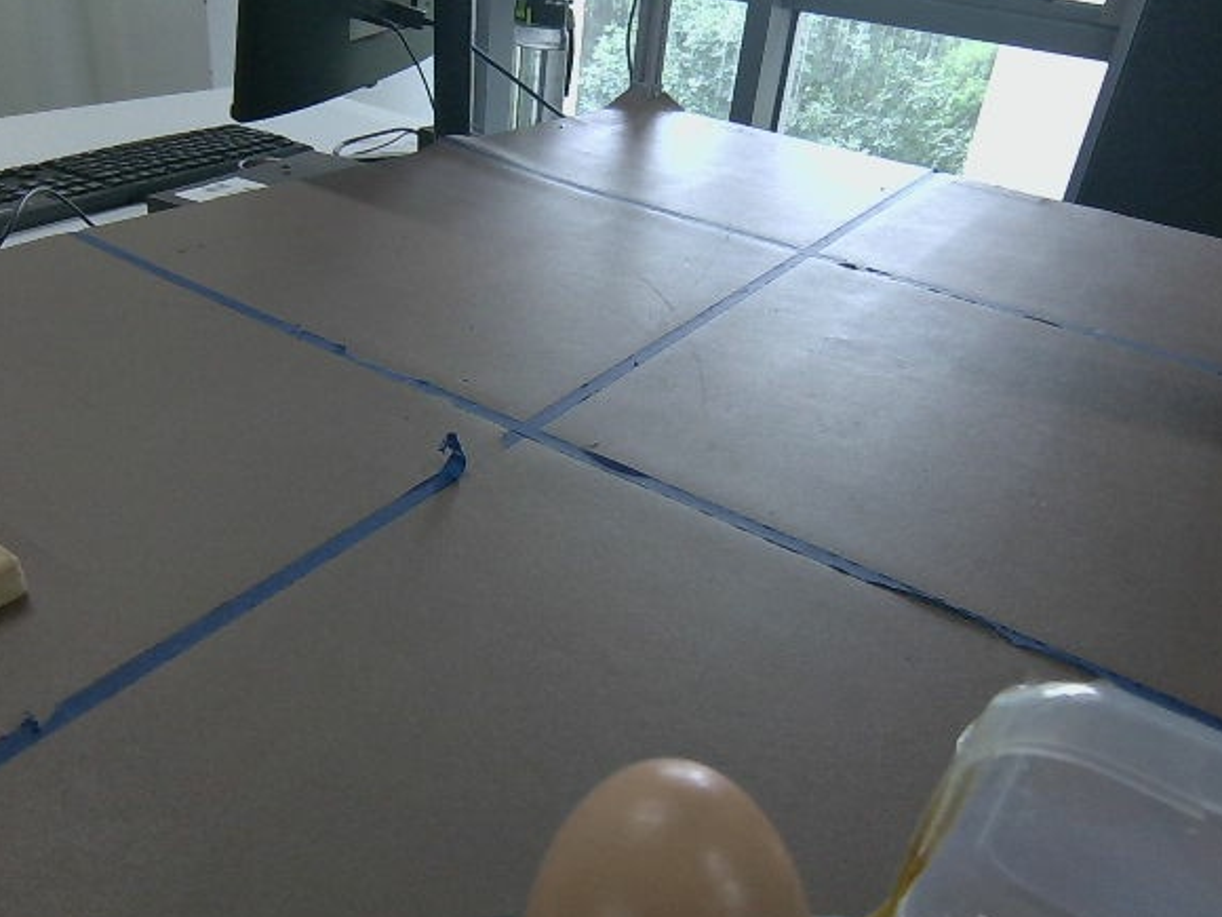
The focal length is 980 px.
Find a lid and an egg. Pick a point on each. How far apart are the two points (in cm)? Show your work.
Lid: at (1069, 821), depth ≈ 26.8 cm
Egg: at (662, 861), depth ≈ 14.6 cm
Gap in the image plane ≈ 12.7 cm
Depth gap = 26.8 - 14.6 = 12.2 cm
Straight-line distance = sqrt(gap in the image plane^2 + depth gap^2) = sqrt(12.7^2 + 12.2^2) = 17.6 cm
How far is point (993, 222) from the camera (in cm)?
97.0
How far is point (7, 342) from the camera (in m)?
0.550
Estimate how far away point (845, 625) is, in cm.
40.9
